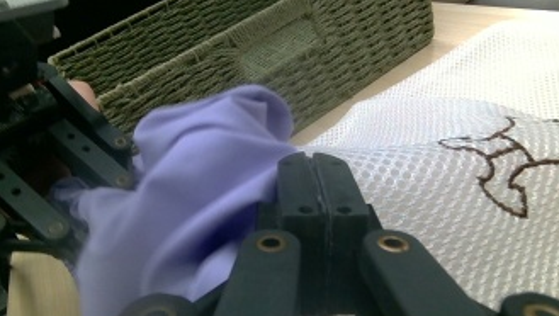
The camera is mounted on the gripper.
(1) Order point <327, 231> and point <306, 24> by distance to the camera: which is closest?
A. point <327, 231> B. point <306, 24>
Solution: A
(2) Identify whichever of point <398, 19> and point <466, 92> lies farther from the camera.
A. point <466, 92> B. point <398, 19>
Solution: B
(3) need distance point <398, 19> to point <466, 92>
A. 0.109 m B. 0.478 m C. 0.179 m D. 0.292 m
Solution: A
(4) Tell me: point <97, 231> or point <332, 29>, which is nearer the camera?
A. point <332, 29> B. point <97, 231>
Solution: B
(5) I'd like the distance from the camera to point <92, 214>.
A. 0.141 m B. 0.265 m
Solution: A
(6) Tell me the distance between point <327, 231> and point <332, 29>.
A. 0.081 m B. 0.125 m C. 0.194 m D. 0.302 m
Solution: D
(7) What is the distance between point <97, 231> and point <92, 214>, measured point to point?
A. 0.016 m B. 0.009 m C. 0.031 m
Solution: C
